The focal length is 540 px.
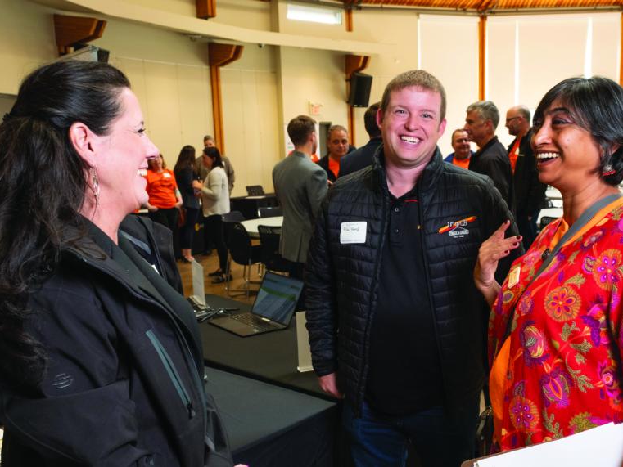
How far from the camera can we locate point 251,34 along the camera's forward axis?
959cm

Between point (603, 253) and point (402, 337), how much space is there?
2.43 feet

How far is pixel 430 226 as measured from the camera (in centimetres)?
169

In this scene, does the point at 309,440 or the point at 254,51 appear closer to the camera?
the point at 309,440

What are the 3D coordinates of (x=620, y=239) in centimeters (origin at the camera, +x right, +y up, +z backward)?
(62, -1, -108)

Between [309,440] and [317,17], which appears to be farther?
[317,17]

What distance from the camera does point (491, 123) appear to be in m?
4.37

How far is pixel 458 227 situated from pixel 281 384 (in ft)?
2.91

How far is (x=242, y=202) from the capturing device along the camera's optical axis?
9.45 m

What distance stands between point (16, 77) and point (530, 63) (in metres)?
10.9

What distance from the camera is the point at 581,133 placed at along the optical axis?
122 centimetres

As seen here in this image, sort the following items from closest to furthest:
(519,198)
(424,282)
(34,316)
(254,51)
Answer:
(34,316) < (424,282) < (519,198) < (254,51)

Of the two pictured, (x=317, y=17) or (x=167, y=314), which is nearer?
(x=167, y=314)

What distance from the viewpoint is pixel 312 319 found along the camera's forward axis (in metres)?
1.90

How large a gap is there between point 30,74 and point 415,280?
1.18 meters

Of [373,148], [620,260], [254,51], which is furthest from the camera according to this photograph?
[254,51]

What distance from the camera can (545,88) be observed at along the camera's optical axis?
12649 mm

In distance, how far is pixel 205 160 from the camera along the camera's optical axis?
24.7ft

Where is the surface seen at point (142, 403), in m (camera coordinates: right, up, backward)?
(-0.31, -0.31, -0.99)

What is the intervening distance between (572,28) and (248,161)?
27.4 ft

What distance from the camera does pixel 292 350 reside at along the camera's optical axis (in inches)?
91.7

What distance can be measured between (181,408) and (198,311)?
73.9 inches

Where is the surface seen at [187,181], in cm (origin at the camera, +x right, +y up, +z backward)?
(-179, 74, -782)
